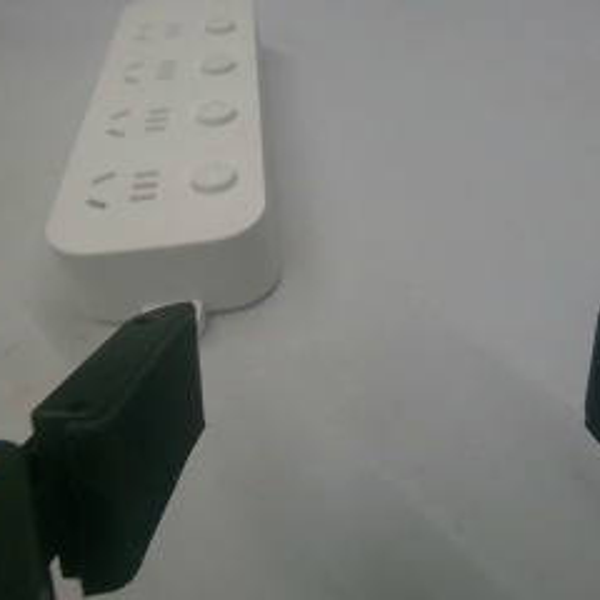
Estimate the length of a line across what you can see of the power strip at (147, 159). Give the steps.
Actual span ≈ 6.5 cm
Opposite edges: (69, 168), (260, 148)
Span in the image = sqrt((260 - 69)^2 + (168 - 148)^2) = 192 px
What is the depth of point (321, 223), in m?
0.209
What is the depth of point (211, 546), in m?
0.129
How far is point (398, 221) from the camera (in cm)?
21.0
